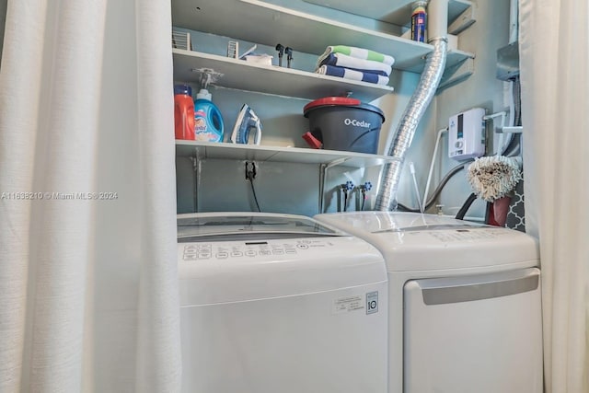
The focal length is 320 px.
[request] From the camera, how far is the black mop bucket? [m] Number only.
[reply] 1.34
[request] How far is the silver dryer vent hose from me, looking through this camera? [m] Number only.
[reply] 1.61
